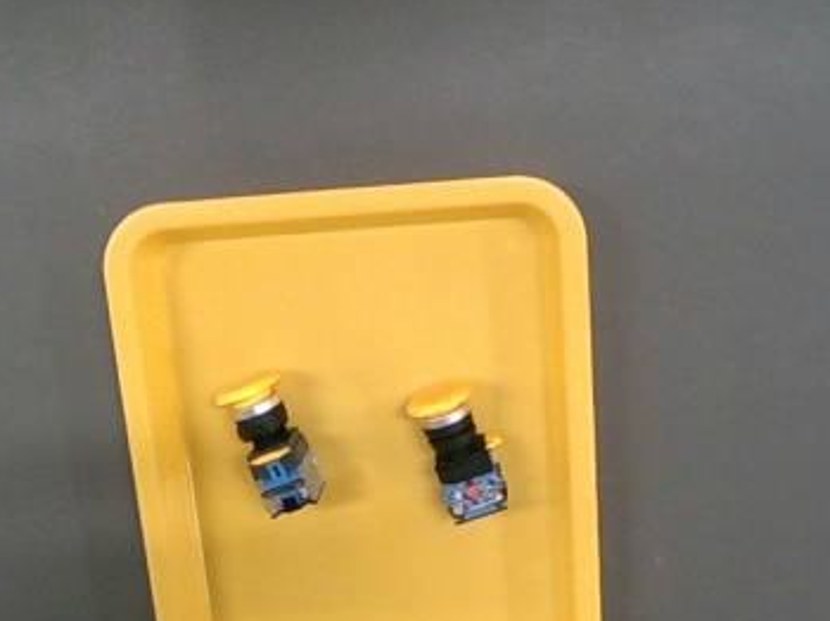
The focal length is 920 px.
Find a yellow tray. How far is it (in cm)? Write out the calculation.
Location: (354, 617)
Opposite edges: (137, 482), (593, 449)
Size in pixels = √((593 − 137)² + (482 − 449)²) = 457 px
Real size ≈ 26.6 cm
Depth = focal length × real size ÷ size in pixels = 920 × 26.6 ÷ 457 = 53.5 cm
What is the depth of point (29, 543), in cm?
58.3
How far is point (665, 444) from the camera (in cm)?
54.4
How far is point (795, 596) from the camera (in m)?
0.560
